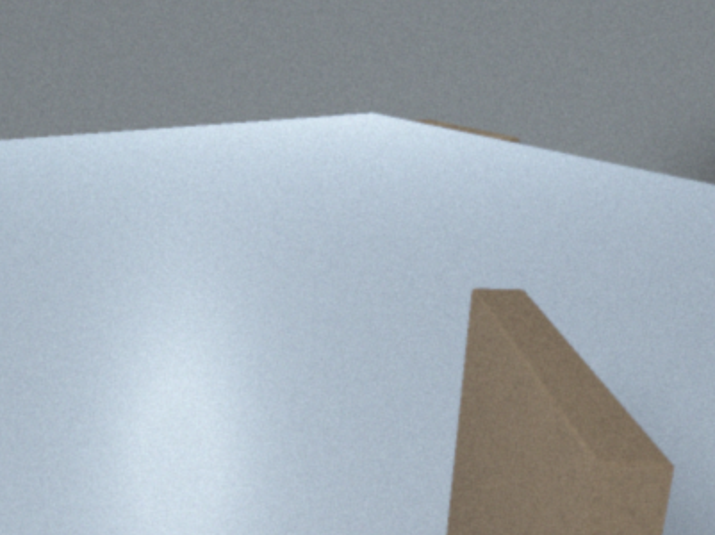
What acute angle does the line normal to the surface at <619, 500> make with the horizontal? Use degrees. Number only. 0
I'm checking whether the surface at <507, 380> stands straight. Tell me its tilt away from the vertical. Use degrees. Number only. 0
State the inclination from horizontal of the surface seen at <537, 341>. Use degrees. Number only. 0
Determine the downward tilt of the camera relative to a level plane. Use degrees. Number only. 17
